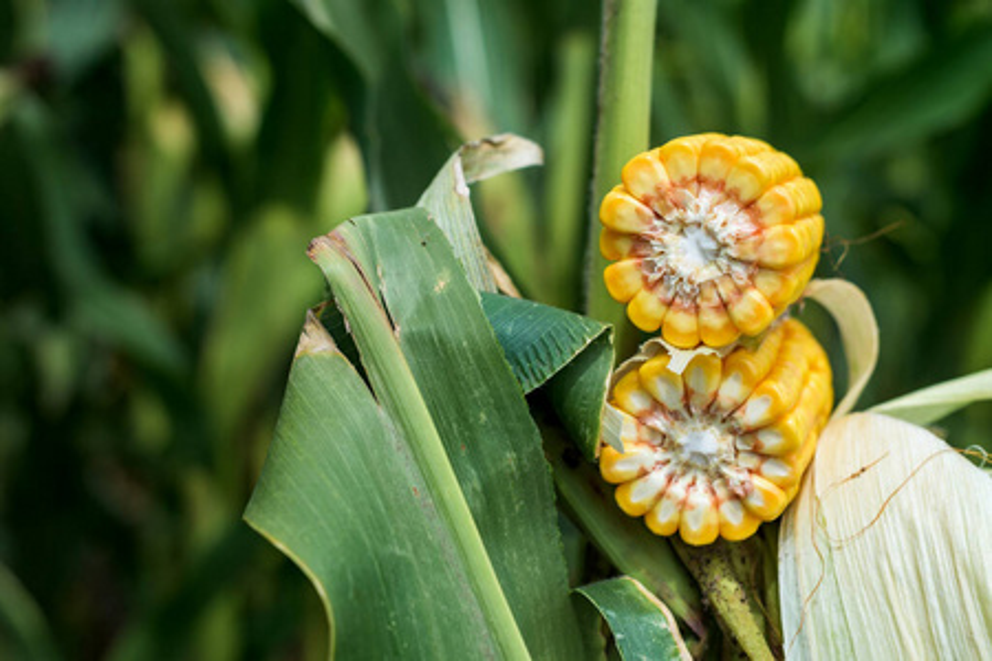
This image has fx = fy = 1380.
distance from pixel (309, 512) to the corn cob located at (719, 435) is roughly 9.7 centimetres
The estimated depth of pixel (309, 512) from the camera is 28.6 centimetres.
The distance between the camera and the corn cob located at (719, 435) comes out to 32.0 centimetres.
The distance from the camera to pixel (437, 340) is 31.3 centimetres.
